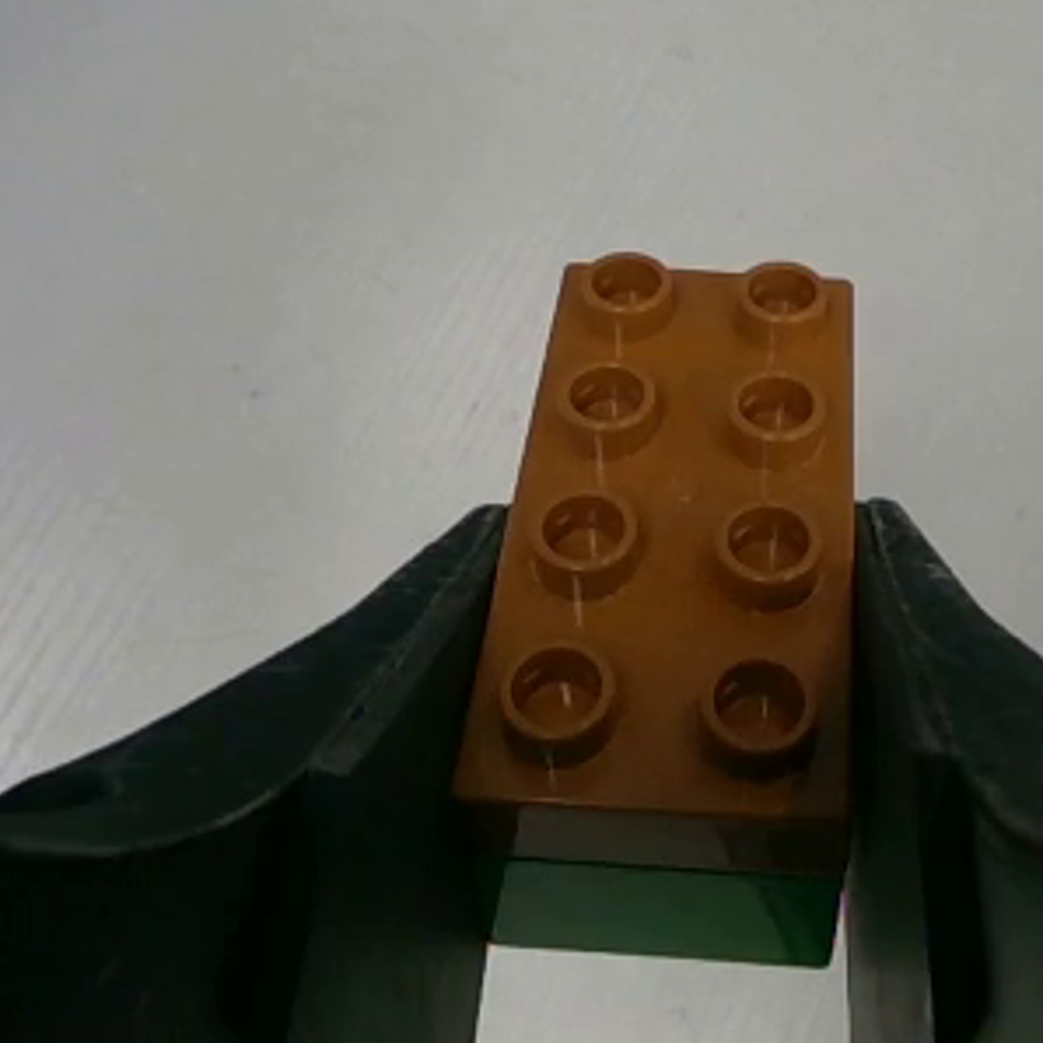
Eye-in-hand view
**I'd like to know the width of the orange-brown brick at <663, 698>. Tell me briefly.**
Probably around 0.030 m.

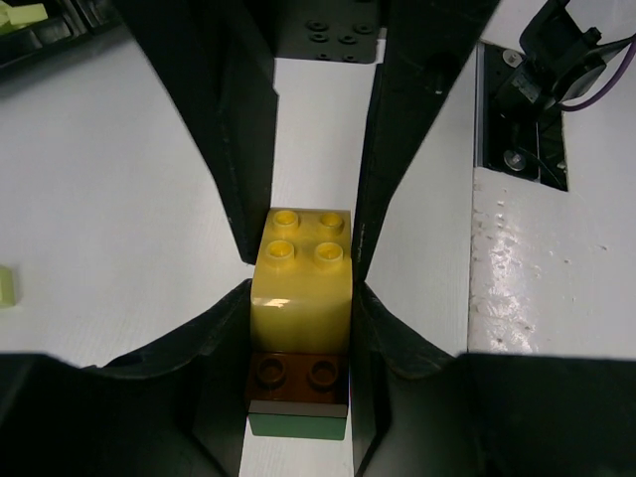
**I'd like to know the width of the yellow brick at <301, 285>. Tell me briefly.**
Probably around 0.030 m.

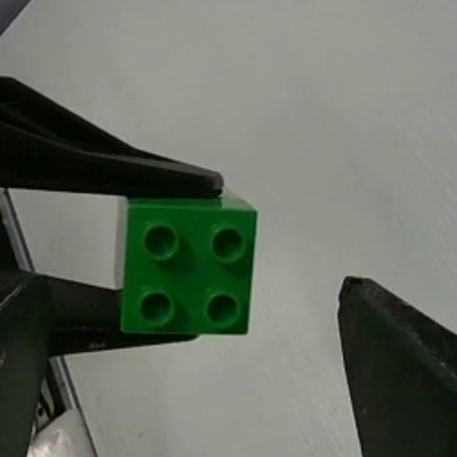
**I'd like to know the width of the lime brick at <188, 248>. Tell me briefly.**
Probably around 0.031 m.

